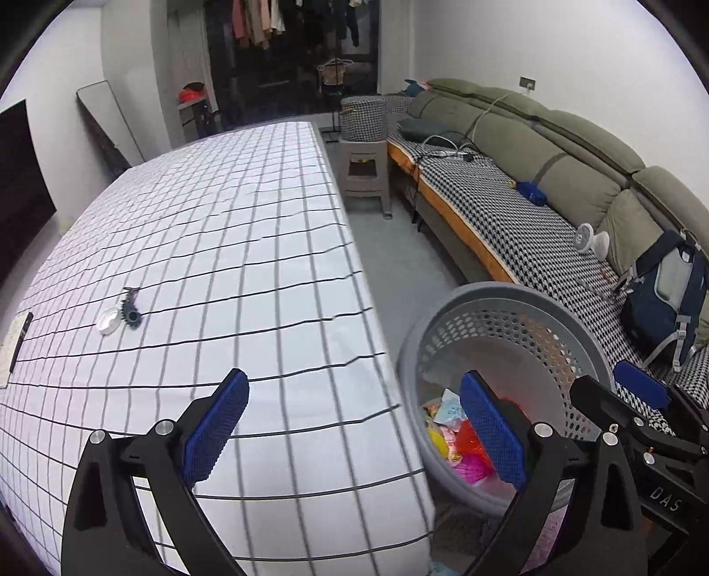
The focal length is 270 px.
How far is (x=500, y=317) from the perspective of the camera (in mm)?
327

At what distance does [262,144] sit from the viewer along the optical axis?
63.6 cm

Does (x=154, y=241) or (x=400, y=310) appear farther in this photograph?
(x=400, y=310)

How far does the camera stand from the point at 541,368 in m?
0.316

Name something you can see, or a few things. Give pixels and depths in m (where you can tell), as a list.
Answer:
- cap (109,320)
- bin (510,297): 0.304 m
- dark comb (131,306): 0.235 m
- table (222,231): 0.342 m

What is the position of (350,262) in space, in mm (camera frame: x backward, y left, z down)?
(-283, 5, -35)

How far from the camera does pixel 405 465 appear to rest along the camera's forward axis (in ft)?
0.483

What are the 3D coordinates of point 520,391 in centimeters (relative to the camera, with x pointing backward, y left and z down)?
(-34.5, -25.4, 14.5)

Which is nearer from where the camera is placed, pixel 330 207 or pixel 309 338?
pixel 309 338

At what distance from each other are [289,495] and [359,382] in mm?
98

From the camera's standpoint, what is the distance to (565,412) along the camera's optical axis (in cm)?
25.7

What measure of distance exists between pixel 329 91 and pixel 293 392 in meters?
3.795

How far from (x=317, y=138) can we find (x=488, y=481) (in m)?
0.850

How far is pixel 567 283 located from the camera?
2.191 feet

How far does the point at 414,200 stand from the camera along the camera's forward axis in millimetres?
1462

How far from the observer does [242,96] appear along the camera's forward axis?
2610mm

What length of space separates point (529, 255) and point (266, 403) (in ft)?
2.842

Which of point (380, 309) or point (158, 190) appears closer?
point (158, 190)
